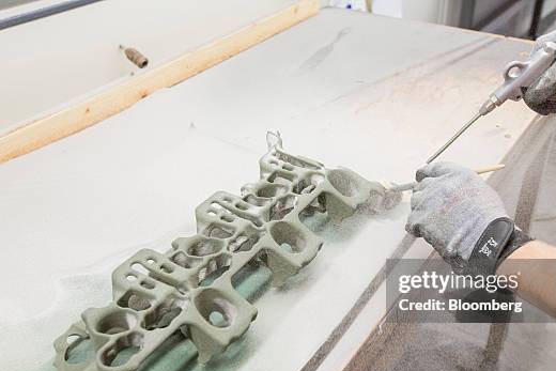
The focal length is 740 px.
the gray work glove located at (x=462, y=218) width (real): 0.09 metres
